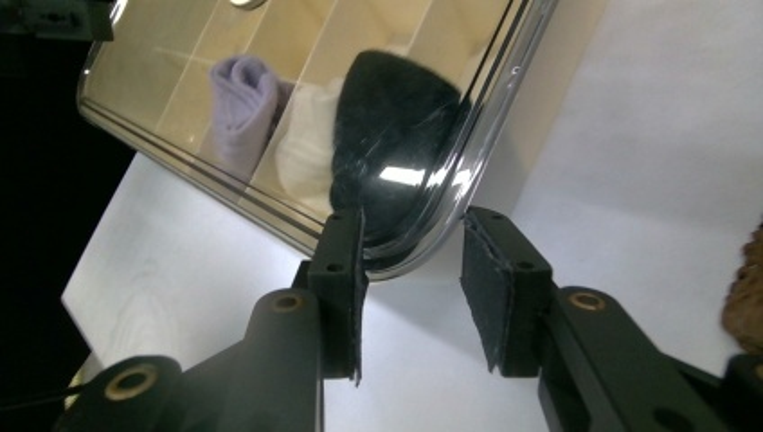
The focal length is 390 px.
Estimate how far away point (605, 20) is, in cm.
17.7
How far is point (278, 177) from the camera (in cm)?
19.0
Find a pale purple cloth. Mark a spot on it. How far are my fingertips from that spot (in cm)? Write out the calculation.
Where the fingertips would meet: pixel (411, 237), depth ≈ 11.2 cm
Pale purple cloth: pixel (251, 92), depth ≈ 19.2 cm
Ahead = object depth - fingertip depth = 19.2 - 11.2 = 8.0 cm
Right of the fingertips ≈ -7.3 cm
Down from the fingertips ≈ -6.7 cm
Total distance = √(ahead² + right² + down²) = √(8.0² + (-7.3)² + (-6.7)²) = 12.7 cm
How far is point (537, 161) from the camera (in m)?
0.177
